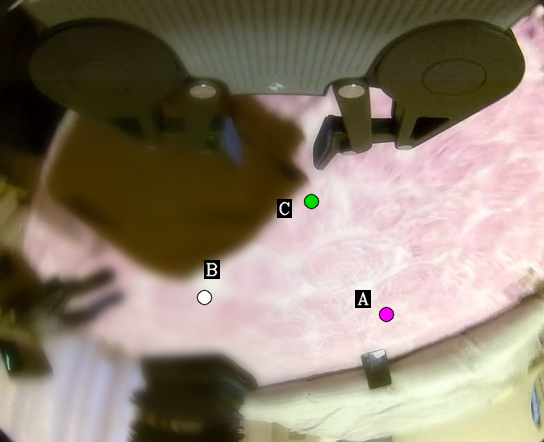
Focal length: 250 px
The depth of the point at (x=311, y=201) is 302mm.
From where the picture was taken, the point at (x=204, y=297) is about 448mm away.
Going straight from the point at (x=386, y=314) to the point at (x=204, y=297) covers 369mm.
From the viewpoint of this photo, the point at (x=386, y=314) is 472mm away.
